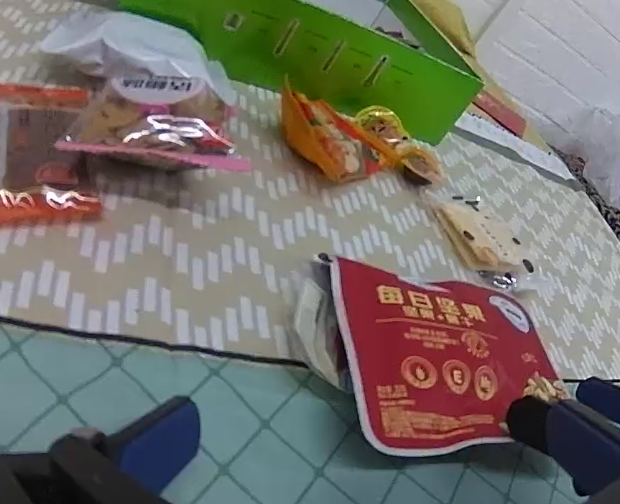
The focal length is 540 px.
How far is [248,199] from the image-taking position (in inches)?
10.60

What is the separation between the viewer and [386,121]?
14.67 inches

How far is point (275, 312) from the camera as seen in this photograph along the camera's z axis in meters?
0.227

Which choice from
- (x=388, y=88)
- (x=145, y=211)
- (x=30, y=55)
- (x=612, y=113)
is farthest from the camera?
(x=612, y=113)

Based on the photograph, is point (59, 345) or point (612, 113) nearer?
point (59, 345)

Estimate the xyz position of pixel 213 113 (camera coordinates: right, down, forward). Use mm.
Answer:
(-45, -62, 234)

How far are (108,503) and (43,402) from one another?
9.7 cm

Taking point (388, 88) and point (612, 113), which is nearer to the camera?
point (388, 88)

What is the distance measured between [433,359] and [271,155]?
0.157 meters

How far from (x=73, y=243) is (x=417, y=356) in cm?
14.6

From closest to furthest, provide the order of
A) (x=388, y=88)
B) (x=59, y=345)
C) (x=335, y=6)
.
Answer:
(x=59, y=345), (x=388, y=88), (x=335, y=6)

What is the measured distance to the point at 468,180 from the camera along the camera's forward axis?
42.8 centimetres

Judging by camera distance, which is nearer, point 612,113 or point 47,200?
point 47,200

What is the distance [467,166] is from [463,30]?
0.472 m

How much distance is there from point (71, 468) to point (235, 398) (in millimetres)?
109

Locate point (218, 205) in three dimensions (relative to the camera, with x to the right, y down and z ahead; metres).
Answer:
(-0.045, -0.023, 0.256)

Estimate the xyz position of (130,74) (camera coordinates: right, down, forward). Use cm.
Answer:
(-9.5, -9.1, 25.7)

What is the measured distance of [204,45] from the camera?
326 mm

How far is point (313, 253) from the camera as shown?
26.7 cm

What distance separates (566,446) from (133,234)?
0.180 metres

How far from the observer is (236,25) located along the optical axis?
320 millimetres

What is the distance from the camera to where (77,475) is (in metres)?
0.078

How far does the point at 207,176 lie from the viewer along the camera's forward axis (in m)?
0.267
